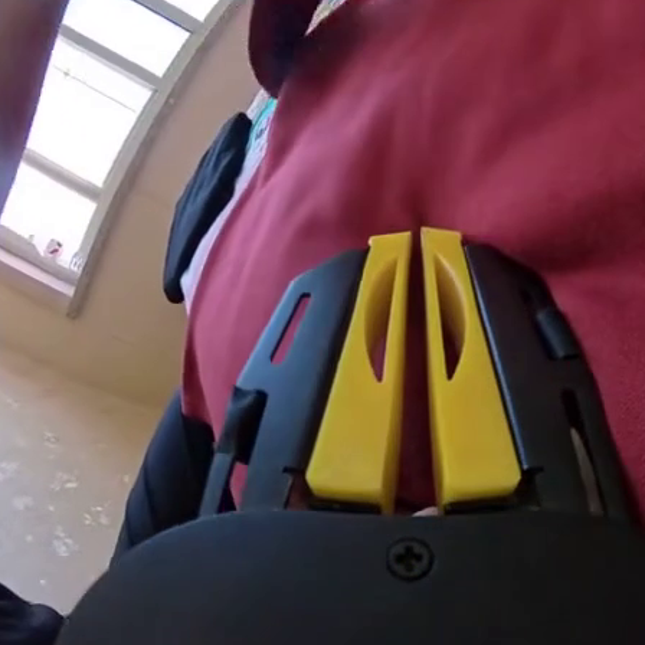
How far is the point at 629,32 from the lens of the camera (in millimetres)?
77

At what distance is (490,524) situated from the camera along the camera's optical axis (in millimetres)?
51

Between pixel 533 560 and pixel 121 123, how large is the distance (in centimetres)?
189.0

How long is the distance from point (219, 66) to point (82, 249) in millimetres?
891

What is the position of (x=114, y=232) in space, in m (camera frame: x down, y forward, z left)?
(-0.312, 1.462, 0.819)

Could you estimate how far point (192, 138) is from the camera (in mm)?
1457

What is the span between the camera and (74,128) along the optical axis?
143.1cm

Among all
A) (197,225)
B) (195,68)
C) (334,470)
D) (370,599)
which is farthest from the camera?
(195,68)

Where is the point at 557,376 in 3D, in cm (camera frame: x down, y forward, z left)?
(1.2, 7.2, -4.6)

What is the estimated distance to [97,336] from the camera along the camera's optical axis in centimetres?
152.9

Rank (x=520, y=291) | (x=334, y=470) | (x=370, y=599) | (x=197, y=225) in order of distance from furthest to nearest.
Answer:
(x=197, y=225), (x=520, y=291), (x=334, y=470), (x=370, y=599)

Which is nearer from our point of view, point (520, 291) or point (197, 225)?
point (520, 291)

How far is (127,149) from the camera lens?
1.409 metres

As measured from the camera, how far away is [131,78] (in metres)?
1.433

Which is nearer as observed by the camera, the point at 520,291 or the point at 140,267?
the point at 520,291

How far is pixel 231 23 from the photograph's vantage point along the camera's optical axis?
1347 mm

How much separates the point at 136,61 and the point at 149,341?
1.182 meters

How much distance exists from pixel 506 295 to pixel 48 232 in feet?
5.990

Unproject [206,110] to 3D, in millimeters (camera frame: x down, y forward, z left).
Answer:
(-806, 1437, 492)

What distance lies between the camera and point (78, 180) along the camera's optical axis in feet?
4.732

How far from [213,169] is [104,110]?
3.834ft

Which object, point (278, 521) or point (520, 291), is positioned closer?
point (278, 521)

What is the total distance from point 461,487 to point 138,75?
188.0cm
